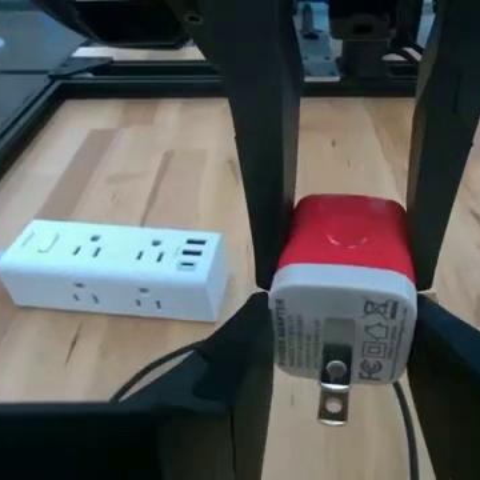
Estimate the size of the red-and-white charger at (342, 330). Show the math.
Actual span ≈ 5.5 cm
Edge pixels: (342, 195), (342, 423)
Span in pixels = 423 − 195 = 228 px
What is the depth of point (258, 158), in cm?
10.0
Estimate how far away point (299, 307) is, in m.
0.093
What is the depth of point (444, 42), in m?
0.093
